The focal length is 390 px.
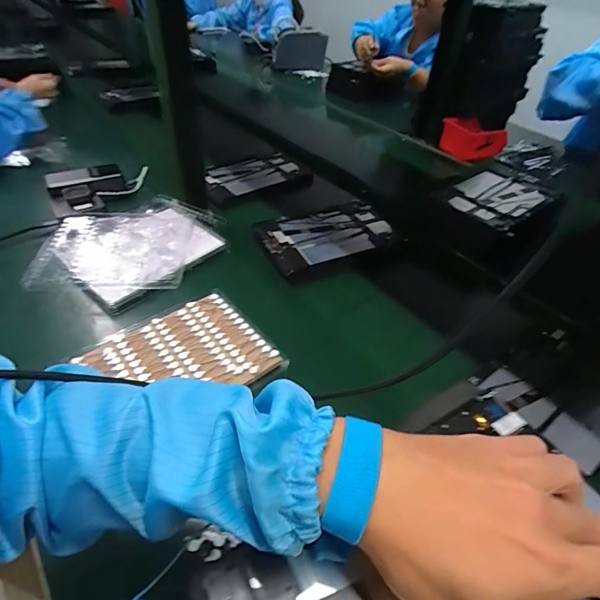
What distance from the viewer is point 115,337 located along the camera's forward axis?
0.498 m

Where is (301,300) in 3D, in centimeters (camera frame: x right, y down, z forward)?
(0.2, 0.1, 57.5)

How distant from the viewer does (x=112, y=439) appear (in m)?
0.204

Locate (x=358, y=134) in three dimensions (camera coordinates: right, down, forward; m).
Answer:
(0.242, -0.676, 1.607)

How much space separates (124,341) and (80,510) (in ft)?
0.992

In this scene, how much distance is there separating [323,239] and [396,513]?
0.555m

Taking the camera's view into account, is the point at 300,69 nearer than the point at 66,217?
No

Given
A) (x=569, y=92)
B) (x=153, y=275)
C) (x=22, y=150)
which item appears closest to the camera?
(x=153, y=275)

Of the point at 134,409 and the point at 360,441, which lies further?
the point at 134,409

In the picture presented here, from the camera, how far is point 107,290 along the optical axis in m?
0.550

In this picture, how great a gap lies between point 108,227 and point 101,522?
528 millimetres

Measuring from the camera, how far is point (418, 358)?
0.576 meters

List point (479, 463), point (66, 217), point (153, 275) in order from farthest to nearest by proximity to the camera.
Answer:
1. point (66, 217)
2. point (153, 275)
3. point (479, 463)

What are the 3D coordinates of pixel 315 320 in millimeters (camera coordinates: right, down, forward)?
(22, 29, 560)

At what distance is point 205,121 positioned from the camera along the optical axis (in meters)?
1.097

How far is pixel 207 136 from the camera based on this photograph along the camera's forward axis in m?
1.122

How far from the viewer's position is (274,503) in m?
0.173

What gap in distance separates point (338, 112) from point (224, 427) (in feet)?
5.192

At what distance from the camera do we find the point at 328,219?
0.722m

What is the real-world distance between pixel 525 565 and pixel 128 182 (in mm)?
827

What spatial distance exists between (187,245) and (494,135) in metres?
0.831

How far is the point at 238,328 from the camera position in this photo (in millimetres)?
515
